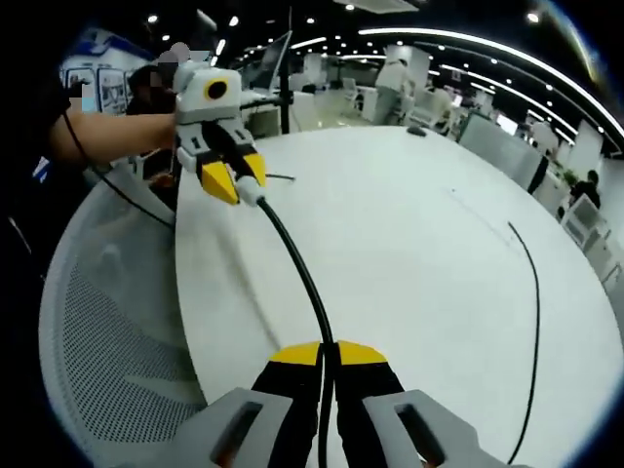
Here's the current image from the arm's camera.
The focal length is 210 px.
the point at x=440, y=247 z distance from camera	11in
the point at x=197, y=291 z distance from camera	9in
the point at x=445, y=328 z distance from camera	8in
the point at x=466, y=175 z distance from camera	20in
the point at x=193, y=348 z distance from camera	7in
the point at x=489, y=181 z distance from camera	20in
